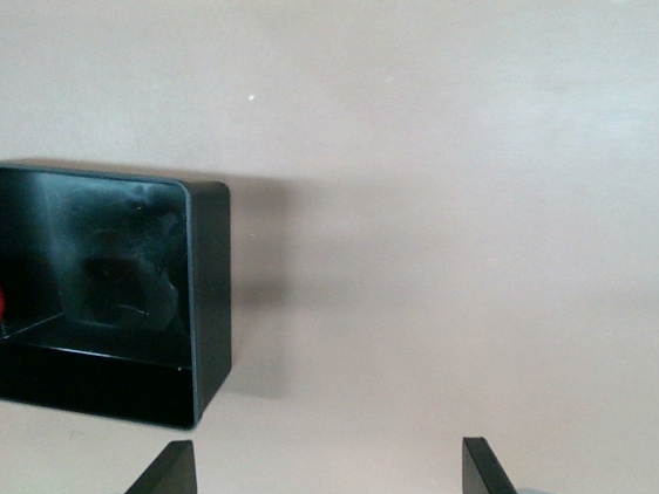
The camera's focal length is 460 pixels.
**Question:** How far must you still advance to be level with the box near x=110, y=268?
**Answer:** Approx. 0.350 m.

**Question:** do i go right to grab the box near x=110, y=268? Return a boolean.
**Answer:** false

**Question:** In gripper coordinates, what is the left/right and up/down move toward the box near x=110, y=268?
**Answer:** 0.264 m to the left; 0.036 m up.

